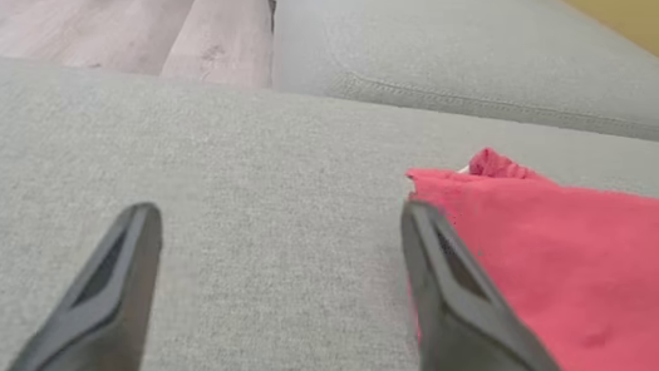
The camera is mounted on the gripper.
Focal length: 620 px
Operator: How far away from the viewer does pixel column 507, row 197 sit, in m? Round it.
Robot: It's roughly 0.26 m from the lens.
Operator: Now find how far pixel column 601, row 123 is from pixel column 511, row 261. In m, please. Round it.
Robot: The distance is about 0.52 m.
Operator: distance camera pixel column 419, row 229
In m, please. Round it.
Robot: It's roughly 0.10 m from the lens.
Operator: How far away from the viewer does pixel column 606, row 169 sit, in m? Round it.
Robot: Somewhere near 0.43 m.
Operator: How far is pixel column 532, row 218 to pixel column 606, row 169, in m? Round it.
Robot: approx 0.20 m
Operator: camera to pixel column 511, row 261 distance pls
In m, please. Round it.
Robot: Depth: 0.25 m.
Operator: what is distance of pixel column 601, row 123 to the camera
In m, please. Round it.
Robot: The camera is 0.70 m from pixel column 601, row 123.
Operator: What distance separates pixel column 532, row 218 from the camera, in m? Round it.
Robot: The camera is 0.26 m from pixel column 532, row 218.
